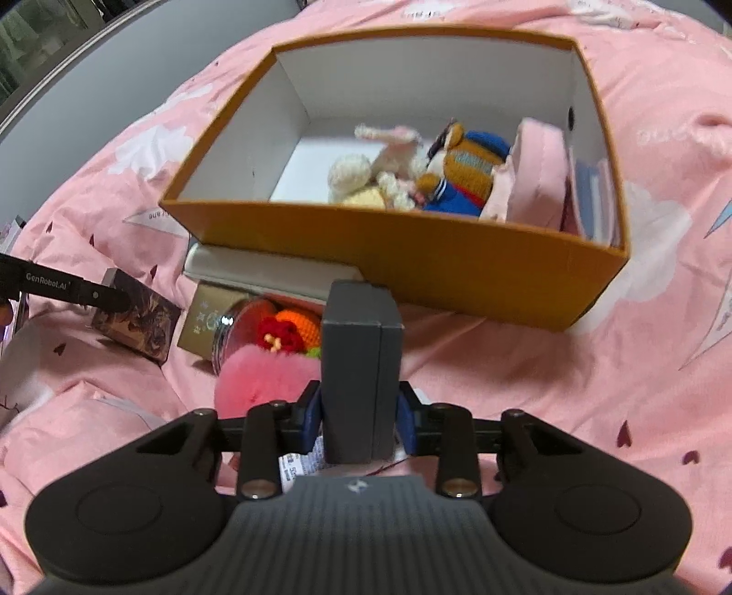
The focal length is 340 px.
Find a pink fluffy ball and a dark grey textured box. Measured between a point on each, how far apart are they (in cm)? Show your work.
Pink fluffy ball: at (255, 376), depth ~ 18.9 cm
Dark grey textured box: at (362, 321), depth ~ 12.2 cm
Offset across the image ~ 7.0 cm
Depth offset = 18.9 - 12.2 = 6.7 cm
Straight-line distance = sqrt(offset across the image**2 + depth offset**2) = sqrt(7.0**2 + 6.7**2) = 9.7 cm
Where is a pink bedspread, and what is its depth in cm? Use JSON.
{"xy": [639, 379], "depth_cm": 15.1}
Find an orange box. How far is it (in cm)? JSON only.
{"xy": [250, 186], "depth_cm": 31.3}
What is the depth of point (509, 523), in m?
0.04
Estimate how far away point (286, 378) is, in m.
0.19
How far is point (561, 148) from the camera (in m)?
0.14
